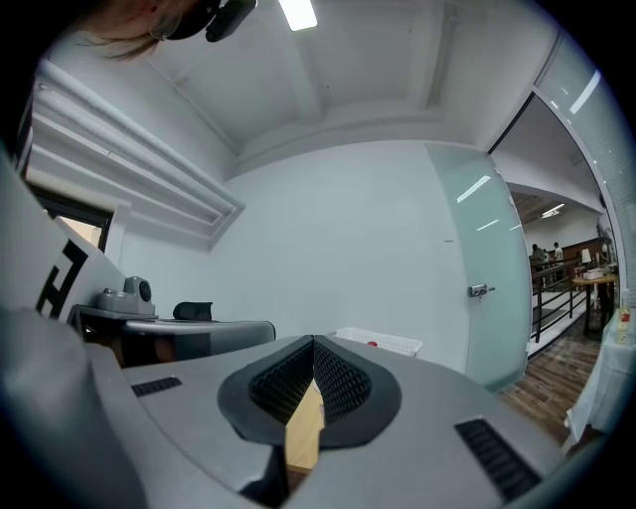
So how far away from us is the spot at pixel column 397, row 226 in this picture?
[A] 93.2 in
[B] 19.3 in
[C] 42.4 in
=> C
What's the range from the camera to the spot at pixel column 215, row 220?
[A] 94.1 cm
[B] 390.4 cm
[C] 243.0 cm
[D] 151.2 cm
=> D
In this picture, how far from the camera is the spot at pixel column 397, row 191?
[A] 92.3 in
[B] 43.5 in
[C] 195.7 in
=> B
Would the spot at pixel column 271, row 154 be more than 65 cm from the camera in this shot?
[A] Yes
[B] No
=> A
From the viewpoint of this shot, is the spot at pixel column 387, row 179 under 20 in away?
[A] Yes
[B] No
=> B
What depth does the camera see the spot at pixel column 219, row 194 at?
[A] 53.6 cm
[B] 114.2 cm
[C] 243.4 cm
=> B
